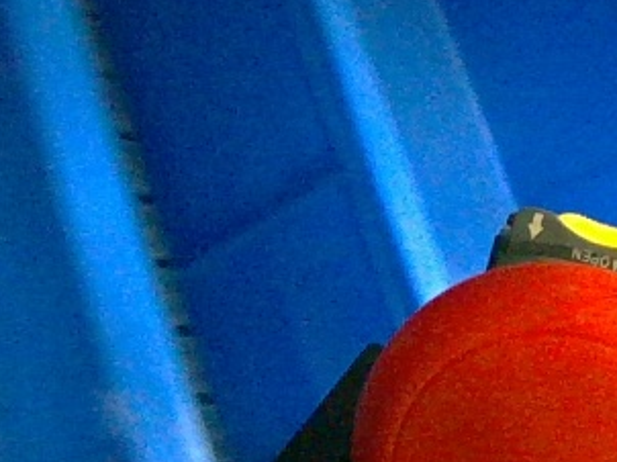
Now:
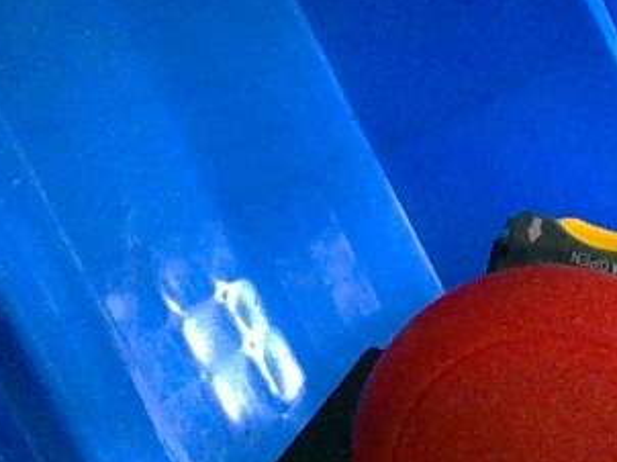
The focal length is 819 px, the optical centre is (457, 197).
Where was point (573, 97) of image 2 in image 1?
out of view
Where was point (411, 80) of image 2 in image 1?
[550, 152]
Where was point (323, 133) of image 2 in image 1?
[480, 184]
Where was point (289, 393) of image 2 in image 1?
hidden
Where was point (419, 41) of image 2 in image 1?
[559, 123]
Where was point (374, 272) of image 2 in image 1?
hidden
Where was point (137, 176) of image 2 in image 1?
hidden
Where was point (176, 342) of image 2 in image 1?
hidden
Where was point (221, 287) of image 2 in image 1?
hidden
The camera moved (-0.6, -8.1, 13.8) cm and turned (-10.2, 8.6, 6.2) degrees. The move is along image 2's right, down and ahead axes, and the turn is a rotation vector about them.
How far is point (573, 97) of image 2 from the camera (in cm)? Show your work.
Same point in image 1: out of view, so can't triangulate
Depth ≈ 44.4 cm
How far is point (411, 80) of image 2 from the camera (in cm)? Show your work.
Same point in image 1: (550, 152)
Lens distortion: small
Without the rotation = (550, 152) rotated by (10.2, -8.6, -6.2) degrees = (414, 0)
Disparity in y = 0 - 80 = -80 px
Pixels from centre = 0 - 197 = -197 px
Depth = (focal length · move down - pixels from centre · move ahead) / disparity = (819 · (-8.1) - (-197) · 13.8) / (-80) = (-6633.9 - (-2718.6)) / (-80) = -3915.3 / (-80) = 48.9 cm
